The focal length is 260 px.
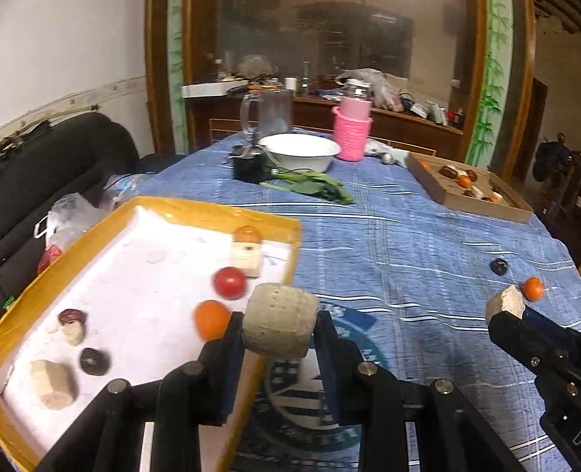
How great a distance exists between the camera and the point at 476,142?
3.009 feet

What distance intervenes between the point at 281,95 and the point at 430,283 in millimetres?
456

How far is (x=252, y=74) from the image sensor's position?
1.075 metres

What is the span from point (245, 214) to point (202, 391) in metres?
0.236

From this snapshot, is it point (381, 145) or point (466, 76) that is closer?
point (381, 145)

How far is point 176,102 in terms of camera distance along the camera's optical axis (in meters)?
1.189

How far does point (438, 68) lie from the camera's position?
895mm

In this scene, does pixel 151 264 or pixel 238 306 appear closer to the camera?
pixel 238 306

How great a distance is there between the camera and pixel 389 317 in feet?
0.744

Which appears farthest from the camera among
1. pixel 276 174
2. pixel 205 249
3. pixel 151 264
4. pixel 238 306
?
pixel 276 174

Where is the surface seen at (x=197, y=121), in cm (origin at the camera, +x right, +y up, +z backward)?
(-43.0, 55.0, -109.3)

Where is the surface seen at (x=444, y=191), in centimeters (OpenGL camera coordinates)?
(28.2, 8.4, -41.2)

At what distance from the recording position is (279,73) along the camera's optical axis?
1.053 m

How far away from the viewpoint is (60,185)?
0.672m

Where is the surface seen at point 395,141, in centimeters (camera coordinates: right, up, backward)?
(40.1, 36.3, -89.3)

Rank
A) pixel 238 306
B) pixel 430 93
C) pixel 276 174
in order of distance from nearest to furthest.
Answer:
pixel 238 306 < pixel 276 174 < pixel 430 93

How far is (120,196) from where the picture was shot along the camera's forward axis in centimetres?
75.1

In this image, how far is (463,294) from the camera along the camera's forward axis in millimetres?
256

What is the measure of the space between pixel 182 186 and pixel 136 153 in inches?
37.75

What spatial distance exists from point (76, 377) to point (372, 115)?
1.031m

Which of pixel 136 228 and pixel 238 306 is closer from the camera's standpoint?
pixel 238 306

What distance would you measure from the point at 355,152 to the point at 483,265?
14.08 inches

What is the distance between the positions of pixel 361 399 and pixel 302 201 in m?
0.305
